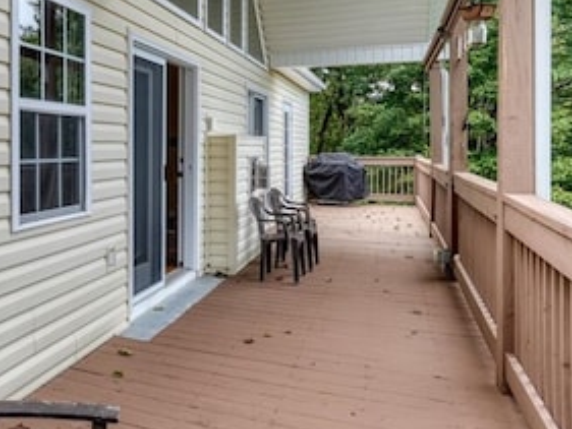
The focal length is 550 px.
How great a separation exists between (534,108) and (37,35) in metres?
2.74

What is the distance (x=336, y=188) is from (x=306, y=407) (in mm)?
9832

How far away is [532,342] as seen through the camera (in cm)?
323

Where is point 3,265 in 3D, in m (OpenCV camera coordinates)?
(-1.48, 0.28, 2.67)

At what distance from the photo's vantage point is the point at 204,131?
5.65 m

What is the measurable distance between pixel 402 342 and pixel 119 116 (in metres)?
2.55

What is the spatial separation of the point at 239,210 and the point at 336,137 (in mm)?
15475

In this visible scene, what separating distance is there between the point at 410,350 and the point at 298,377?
95 centimetres

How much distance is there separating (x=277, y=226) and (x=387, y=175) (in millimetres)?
8292

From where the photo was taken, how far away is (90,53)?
3369mm

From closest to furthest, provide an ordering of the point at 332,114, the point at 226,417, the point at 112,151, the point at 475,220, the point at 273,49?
the point at 226,417 < the point at 112,151 < the point at 475,220 < the point at 273,49 < the point at 332,114

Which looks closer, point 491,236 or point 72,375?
point 72,375

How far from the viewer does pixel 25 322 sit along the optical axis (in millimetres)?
2902

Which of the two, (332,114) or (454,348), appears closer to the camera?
(454,348)

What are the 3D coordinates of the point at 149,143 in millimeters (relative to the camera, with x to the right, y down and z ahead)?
(-1189, -618, 4615)

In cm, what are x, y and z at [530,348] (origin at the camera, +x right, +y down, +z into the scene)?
(117, 65, 328)

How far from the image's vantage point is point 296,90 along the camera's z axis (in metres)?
11.5

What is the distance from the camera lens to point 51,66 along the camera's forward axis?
2.98 meters

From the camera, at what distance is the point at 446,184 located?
6.39m

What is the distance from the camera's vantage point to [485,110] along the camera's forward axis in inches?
478

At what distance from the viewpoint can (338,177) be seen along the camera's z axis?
12.8 m

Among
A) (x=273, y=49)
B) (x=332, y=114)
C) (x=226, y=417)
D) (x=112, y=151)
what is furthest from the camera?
(x=332, y=114)

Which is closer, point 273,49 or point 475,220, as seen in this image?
point 475,220
